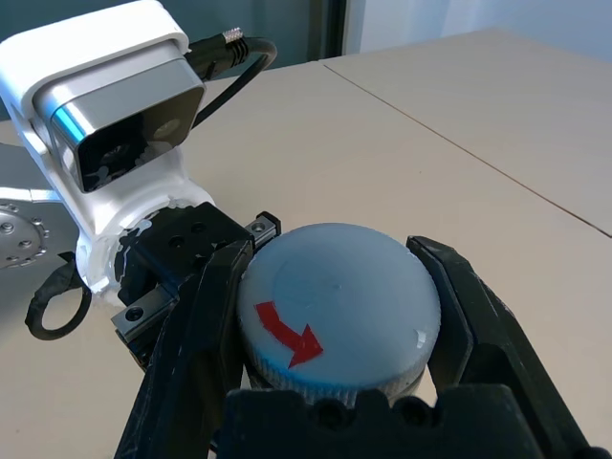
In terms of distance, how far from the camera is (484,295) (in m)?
0.092

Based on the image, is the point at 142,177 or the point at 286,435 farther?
the point at 142,177

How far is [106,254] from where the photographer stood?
5.42 inches

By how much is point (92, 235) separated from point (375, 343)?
0.104m

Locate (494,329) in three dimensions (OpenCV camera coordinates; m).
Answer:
(0.043, 0.022, 0.082)

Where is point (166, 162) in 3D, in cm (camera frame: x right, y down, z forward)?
(-5.0, -2.5, 14.2)

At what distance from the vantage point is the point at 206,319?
0.084 metres

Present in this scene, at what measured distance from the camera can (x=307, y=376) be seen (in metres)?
0.079

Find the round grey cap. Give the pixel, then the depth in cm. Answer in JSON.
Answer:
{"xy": [339, 316], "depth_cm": 8.9}

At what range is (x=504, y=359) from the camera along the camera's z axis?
7.6cm

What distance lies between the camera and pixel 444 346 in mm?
90

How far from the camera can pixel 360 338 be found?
0.084m

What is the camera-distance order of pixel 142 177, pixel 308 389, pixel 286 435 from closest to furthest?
pixel 286 435 < pixel 308 389 < pixel 142 177

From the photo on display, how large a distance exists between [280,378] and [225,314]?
1.9 centimetres

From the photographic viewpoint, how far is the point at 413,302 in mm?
92

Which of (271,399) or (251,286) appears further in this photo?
(251,286)

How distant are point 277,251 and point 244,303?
19 mm
